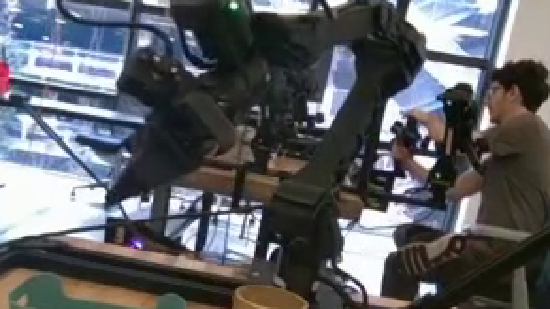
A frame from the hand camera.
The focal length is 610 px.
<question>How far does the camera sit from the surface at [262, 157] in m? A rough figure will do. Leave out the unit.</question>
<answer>2.1</answer>
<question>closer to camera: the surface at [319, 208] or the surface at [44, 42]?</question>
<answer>surface at [319, 208]</answer>
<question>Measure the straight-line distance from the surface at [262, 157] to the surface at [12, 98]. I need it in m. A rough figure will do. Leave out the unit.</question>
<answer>2.7</answer>
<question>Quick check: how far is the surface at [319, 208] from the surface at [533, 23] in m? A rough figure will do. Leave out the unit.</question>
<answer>3.8</answer>
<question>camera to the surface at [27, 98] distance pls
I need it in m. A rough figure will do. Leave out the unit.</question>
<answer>4.2</answer>
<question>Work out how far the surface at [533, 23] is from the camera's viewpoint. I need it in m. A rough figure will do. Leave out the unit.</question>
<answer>4.1</answer>
